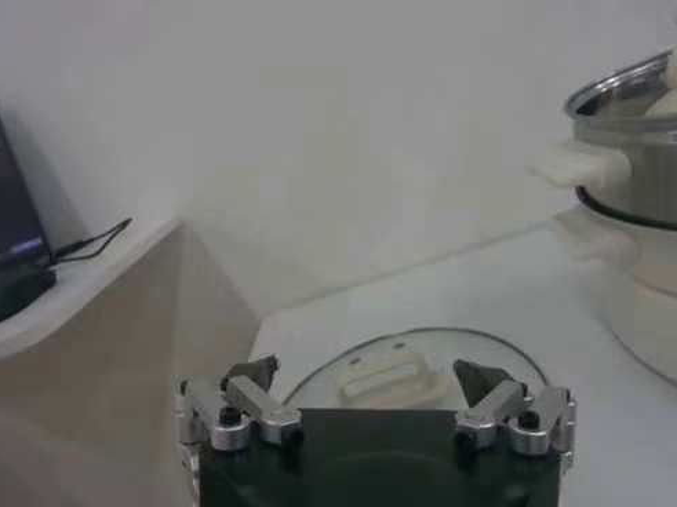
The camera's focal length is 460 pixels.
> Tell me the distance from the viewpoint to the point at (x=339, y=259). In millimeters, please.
700 mm
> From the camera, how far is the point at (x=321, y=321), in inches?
25.2 in
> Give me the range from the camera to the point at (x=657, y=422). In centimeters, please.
32.5 cm
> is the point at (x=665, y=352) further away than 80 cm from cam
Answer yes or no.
No
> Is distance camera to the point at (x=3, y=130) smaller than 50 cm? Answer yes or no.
No
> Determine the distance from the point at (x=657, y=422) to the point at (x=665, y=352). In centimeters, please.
5.3 cm
